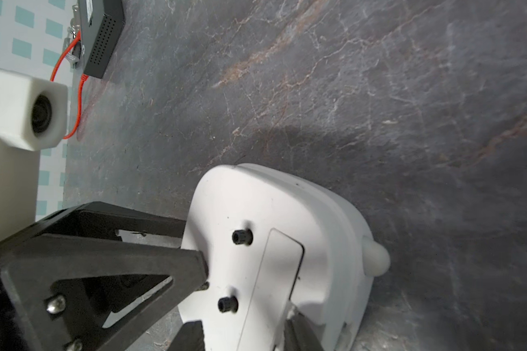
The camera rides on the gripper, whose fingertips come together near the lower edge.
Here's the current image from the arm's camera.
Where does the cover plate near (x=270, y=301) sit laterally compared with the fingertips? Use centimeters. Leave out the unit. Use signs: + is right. +1.0
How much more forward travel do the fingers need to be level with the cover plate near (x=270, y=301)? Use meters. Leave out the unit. 0.016
